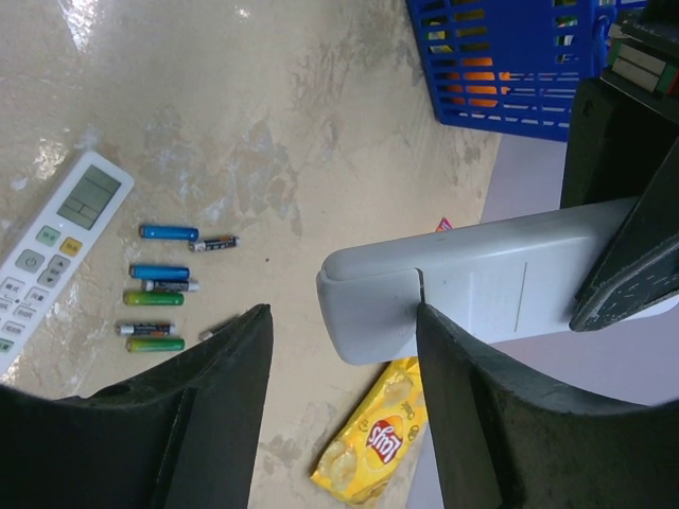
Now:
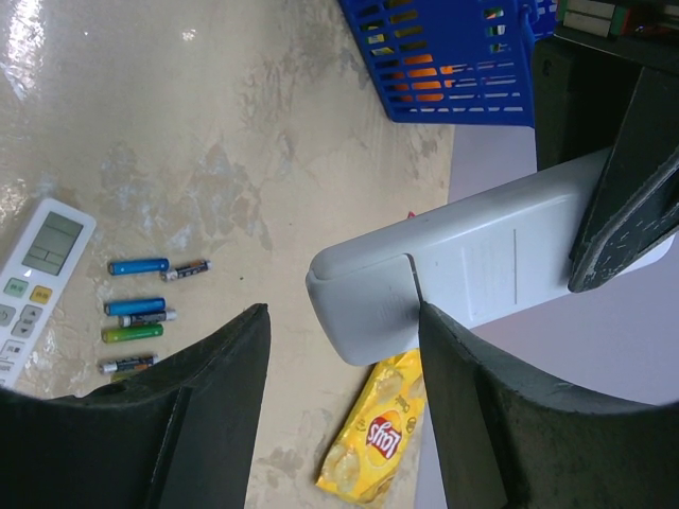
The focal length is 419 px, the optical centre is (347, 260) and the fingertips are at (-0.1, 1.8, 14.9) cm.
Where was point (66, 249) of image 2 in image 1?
[101, 205]
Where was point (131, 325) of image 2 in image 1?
[153, 290]
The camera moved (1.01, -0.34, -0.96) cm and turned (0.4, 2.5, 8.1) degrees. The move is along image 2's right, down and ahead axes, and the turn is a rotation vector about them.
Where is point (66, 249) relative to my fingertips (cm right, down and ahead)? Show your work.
Match in image 1: (101, 205)
Lens distortion: small
With the camera's turn undone = (101, 205) rotated by (-0.4, -2.5, -8.1) degrees = (71, 244)
Disparity in x = 71 - 66 = 5 px, too small to triangulate
Depth by eye ≈ 27.4 cm
Right of the camera ≈ -18.7 cm
Down from the camera ≈ -0.7 cm
From the fingertips = (right, down, depth) - fingertips = (-18.7, -0.7, 27.4) - (-0.1, 1.8, 14.9) = (-18.6, -2.5, 12.5) cm
Between the fingers? no
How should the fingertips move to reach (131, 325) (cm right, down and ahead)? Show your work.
Match in image 1: (153, 290)
Lens distortion: small
With the camera's turn undone = (153, 290) rotated by (-0.4, -2.5, -8.1) degrees = (137, 323)
Disparity in x = 137 - 131 = 6 px, too small to triangulate
Depth by eye ≈ 32.2 cm
Right of the camera ≈ -16.8 cm
Down from the camera ≈ 5.0 cm
From the fingertips = (right, down, depth) - fingertips = (-16.8, 5.0, 32.2) - (-0.1, 1.8, 14.9) = (-16.7, 3.2, 17.3) cm
Between the fingers? no
